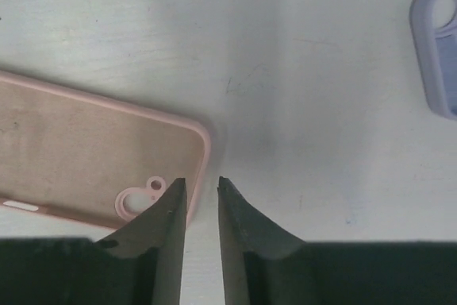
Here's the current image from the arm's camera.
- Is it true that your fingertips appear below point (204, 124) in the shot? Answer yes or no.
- Yes.
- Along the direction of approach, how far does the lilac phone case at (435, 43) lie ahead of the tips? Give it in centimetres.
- Approx. 6.7 centimetres.
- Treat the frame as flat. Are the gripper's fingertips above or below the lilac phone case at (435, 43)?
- In the frame, the gripper's fingertips are below the lilac phone case at (435, 43).
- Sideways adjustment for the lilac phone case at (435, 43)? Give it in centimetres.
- It's 12.5 centimetres to the right.
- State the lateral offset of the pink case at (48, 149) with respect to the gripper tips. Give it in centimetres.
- Approximately 8.8 centimetres to the left.
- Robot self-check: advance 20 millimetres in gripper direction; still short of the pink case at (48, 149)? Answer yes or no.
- yes
